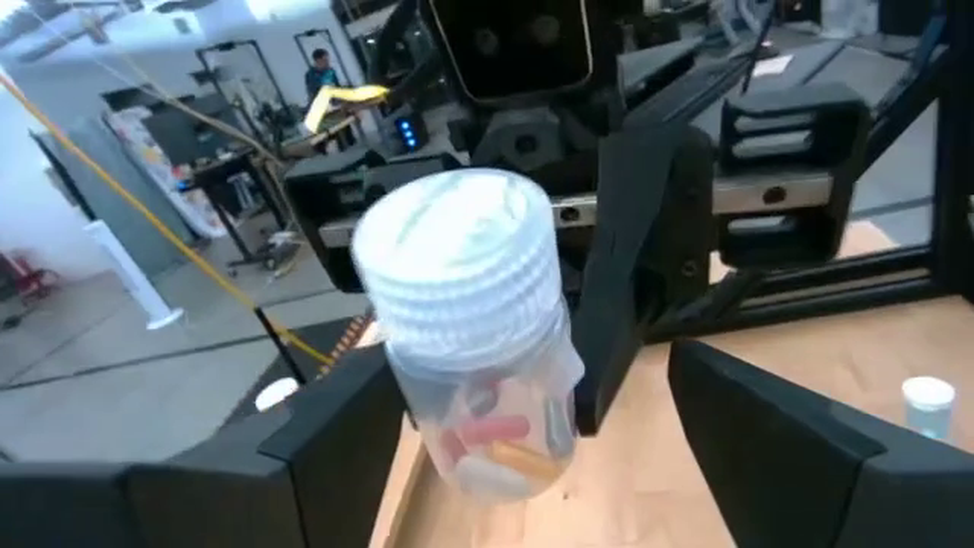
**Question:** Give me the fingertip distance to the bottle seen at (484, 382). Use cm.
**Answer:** 3.4 centimetres

